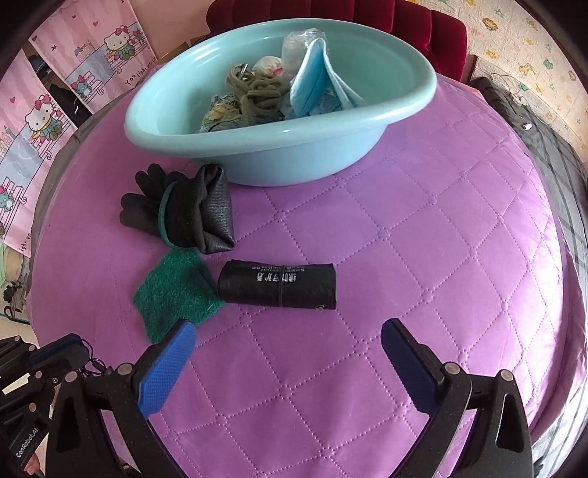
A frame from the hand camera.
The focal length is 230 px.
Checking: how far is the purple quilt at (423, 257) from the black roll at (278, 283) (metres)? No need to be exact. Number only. 0.11
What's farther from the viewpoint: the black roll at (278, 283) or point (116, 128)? point (116, 128)
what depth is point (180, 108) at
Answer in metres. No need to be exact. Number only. 0.19
